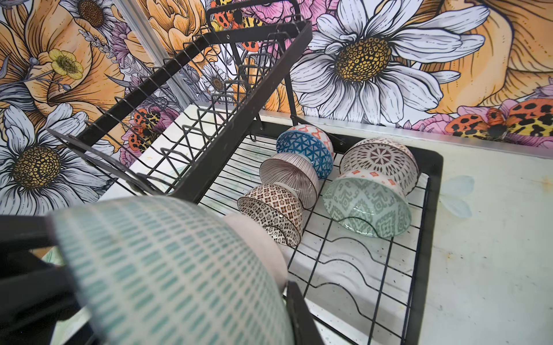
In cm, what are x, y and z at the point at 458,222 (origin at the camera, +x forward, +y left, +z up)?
(30.2, -29.4, -5.8)

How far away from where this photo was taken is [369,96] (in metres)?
0.429

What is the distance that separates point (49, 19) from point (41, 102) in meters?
0.178

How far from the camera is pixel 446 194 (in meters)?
0.329

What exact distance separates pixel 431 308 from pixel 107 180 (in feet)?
2.755

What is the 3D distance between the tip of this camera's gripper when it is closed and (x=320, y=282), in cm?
23.2

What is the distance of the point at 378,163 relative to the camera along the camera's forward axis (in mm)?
270

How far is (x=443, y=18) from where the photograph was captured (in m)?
0.289

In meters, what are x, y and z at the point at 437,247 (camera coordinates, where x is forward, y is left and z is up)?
(0.292, -0.253, -0.091)

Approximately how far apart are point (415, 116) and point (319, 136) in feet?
0.832

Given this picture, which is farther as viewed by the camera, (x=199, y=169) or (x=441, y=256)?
(x=441, y=256)

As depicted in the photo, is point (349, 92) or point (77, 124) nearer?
point (349, 92)

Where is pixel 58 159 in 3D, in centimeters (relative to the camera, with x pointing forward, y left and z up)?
(51.8, 56.9, 5.9)

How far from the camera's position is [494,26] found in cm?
27.2

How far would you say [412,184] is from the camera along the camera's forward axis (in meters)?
0.289

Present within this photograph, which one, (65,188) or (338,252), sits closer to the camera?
(338,252)

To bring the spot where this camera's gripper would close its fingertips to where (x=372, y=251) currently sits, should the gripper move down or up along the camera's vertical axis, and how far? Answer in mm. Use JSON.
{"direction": "down", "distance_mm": 47}

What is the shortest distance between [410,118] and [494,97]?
0.392 ft

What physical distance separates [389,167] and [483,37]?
0.232 meters

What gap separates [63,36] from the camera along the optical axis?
473 mm

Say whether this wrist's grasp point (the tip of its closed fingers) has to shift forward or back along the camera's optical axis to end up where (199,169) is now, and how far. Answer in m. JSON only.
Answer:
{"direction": "forward", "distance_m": 0.054}

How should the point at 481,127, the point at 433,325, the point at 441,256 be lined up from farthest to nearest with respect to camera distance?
the point at 481,127
the point at 441,256
the point at 433,325

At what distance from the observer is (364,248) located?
300 millimetres

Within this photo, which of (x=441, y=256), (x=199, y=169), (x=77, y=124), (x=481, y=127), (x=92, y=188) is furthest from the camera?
(x=92, y=188)

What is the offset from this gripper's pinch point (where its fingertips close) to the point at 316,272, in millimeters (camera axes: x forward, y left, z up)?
(207, -72, -81)

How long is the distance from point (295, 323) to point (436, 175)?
33.8 centimetres

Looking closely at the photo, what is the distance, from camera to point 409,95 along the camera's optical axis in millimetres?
389
